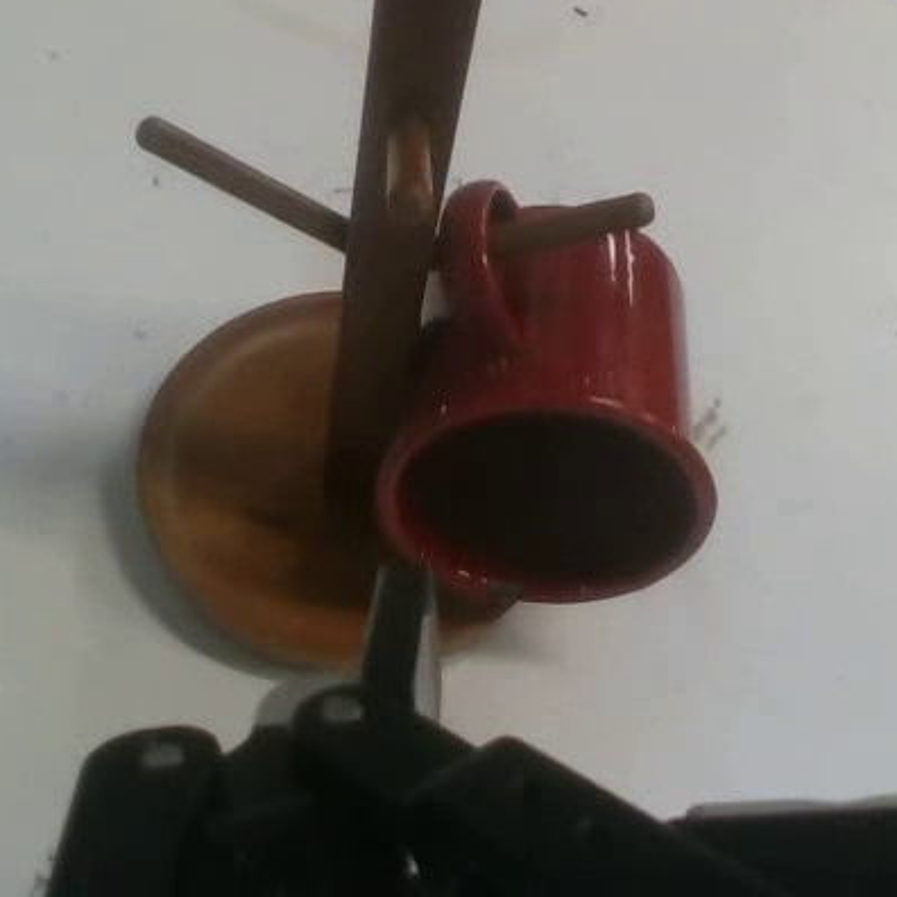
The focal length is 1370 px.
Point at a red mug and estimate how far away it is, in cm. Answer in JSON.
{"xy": [544, 479], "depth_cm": 46.4}
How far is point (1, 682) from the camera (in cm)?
43.6
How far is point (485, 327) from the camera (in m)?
0.38
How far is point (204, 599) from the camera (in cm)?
44.3
